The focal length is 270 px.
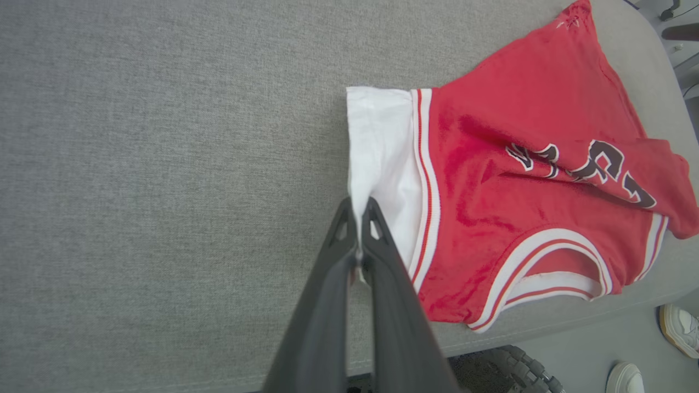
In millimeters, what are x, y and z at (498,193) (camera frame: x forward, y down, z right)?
(213, -3, 119)

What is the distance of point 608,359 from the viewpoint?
0.754 m

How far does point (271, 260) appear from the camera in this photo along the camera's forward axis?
0.532 ft

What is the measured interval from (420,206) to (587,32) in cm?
32.7

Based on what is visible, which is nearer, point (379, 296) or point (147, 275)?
point (379, 296)

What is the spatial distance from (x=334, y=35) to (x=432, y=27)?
90 mm

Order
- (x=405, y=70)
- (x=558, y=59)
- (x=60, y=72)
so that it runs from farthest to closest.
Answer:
(x=558, y=59) → (x=405, y=70) → (x=60, y=72)

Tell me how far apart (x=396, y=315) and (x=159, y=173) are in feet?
0.483

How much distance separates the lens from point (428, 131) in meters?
0.185

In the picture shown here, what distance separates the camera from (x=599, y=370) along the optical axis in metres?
0.735

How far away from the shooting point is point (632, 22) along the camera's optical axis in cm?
38.6

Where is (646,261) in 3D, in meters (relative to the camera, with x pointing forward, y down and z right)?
(0.258, 0.067, 0.301)

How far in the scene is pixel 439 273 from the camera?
0.190 metres

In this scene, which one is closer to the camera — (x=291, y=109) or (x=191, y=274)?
(x=191, y=274)

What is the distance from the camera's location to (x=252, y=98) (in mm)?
163

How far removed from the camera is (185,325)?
0.149 meters

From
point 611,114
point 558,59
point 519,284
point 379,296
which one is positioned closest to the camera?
point 379,296

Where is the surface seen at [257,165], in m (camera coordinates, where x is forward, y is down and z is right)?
(0.161, -0.019, -0.056)

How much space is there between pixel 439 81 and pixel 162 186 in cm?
20.4

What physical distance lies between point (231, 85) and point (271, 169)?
0.056 m

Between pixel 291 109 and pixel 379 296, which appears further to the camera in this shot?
pixel 291 109

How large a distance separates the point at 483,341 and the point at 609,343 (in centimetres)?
91.5

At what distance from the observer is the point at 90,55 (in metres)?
0.138
